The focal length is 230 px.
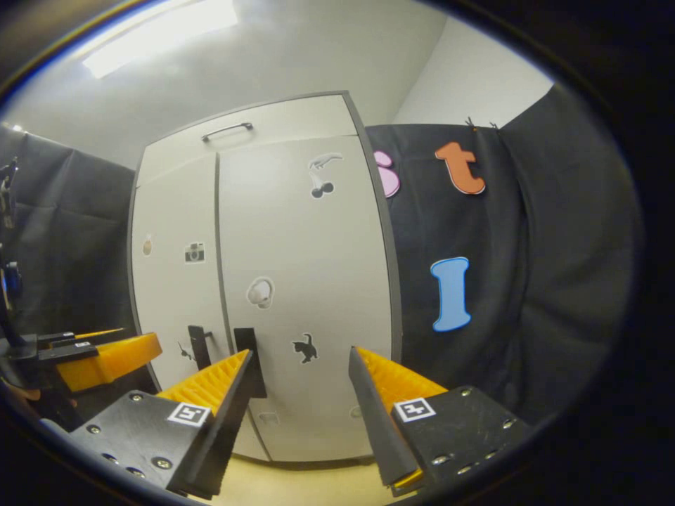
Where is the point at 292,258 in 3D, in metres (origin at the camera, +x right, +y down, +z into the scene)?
(-0.067, 0.010, 0.329)

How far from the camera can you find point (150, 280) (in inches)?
12.75

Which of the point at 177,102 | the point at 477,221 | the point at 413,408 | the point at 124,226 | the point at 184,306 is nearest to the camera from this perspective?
the point at 413,408

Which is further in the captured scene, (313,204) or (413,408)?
(313,204)

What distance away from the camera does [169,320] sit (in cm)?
31.5

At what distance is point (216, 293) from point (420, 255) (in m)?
0.665

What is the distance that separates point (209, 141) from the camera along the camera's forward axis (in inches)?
14.76

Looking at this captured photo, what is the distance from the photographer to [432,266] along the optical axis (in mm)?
754

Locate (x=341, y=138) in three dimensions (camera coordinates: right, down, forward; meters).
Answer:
(0.016, -0.234, 0.363)

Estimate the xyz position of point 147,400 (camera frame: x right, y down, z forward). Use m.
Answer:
(-0.077, 0.073, 0.049)

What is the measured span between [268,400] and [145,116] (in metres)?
2.070

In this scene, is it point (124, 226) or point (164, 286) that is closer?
point (164, 286)

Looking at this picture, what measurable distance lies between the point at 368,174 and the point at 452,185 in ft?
1.940

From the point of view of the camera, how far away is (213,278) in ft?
1.052

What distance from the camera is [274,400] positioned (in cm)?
30.5

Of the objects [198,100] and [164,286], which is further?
[198,100]

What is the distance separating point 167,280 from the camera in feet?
1.059

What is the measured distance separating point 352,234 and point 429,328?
610mm

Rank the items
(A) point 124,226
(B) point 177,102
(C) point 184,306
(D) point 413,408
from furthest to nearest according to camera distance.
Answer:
(B) point 177,102 > (A) point 124,226 > (C) point 184,306 > (D) point 413,408

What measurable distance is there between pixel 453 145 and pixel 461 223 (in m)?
0.400

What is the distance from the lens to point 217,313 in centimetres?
31.5

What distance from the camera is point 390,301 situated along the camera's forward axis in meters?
0.331

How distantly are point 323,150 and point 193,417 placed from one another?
0.409 metres
